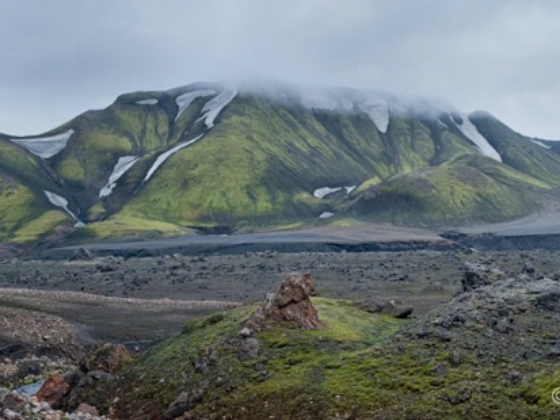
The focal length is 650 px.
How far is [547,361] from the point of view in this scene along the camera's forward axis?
996 inches

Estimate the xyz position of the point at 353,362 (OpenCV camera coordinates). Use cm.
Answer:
(304, 643, 2791)

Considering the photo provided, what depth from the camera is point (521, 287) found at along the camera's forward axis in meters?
35.5

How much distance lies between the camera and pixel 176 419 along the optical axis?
27.6 meters

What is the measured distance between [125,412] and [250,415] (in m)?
7.01

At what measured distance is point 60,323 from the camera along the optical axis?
54.4 metres

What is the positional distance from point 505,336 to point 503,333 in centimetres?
31

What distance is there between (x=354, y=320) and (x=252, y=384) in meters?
9.91

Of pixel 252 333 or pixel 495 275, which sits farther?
pixel 495 275

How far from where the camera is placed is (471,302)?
32.8m

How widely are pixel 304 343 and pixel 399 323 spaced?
8.53m

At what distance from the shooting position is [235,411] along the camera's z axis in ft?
87.4

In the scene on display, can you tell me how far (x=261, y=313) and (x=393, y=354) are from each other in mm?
7841

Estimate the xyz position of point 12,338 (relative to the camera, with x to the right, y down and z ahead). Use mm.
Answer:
(-19972, 9590, 47316)

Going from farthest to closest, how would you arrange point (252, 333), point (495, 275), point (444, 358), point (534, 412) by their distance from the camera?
point (495, 275) → point (252, 333) → point (444, 358) → point (534, 412)

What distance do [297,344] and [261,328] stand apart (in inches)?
99.8

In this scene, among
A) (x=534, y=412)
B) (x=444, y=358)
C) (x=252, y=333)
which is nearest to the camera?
(x=534, y=412)

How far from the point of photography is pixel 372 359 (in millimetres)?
27841

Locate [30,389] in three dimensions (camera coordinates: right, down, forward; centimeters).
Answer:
(-1484, 1070, 3773)

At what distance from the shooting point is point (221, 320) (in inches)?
1441

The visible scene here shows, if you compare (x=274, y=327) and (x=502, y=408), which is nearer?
(x=502, y=408)

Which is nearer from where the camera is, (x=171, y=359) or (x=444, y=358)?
(x=444, y=358)

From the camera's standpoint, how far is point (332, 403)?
25103 mm
